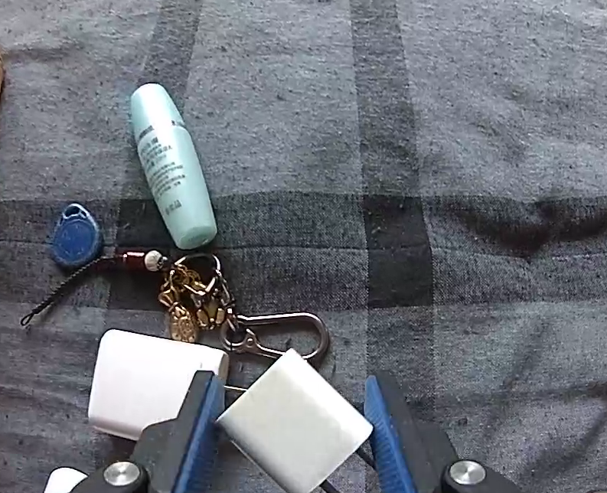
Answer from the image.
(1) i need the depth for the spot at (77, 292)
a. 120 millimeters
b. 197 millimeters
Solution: b
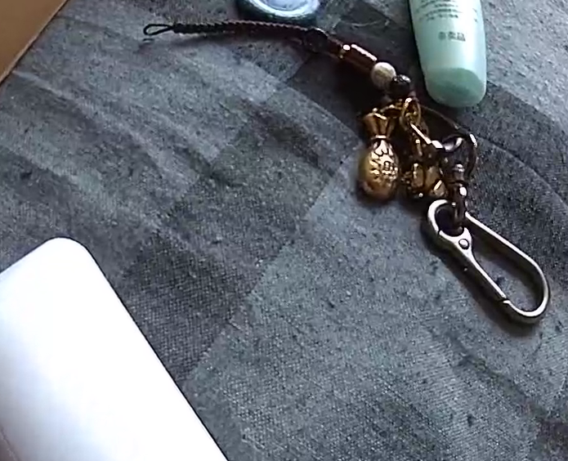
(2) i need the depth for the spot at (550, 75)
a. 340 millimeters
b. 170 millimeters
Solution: b
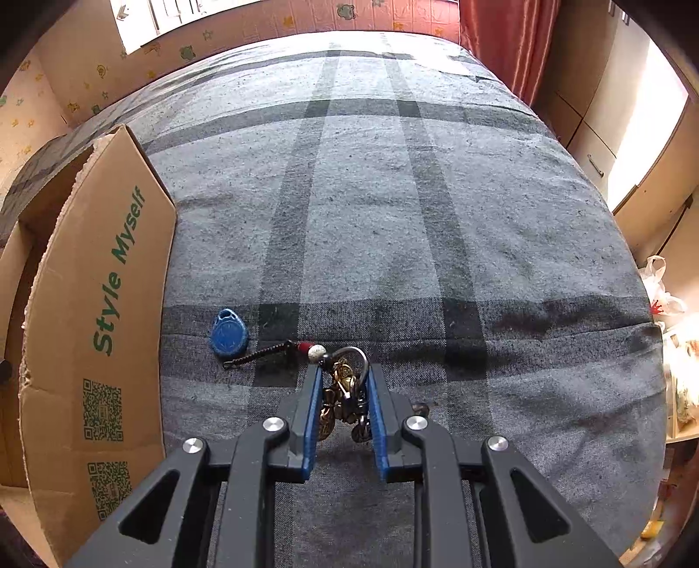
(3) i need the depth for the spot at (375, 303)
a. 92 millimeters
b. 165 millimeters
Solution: b
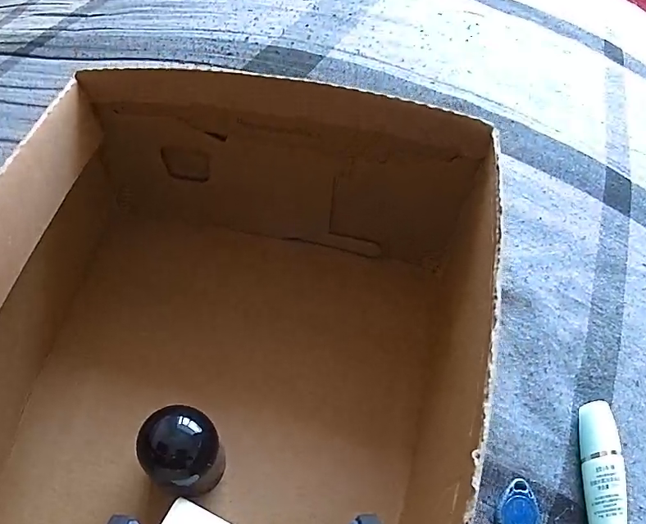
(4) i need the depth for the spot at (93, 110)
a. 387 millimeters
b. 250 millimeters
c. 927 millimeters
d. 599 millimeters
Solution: b
